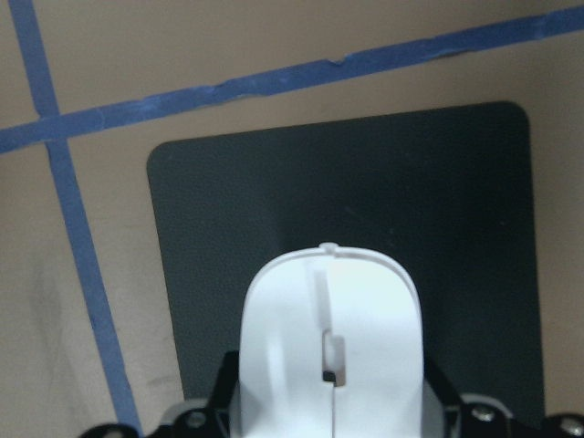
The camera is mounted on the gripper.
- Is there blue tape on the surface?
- Yes, strips of blue tape run across the surface.
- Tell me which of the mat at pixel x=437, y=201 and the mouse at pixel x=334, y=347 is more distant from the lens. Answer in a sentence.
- The mat is the farther one.
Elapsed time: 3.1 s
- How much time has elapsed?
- The elapsed time is 3.1 s.
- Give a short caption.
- White computer mouse over a dark pad
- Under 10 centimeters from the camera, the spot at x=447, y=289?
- no
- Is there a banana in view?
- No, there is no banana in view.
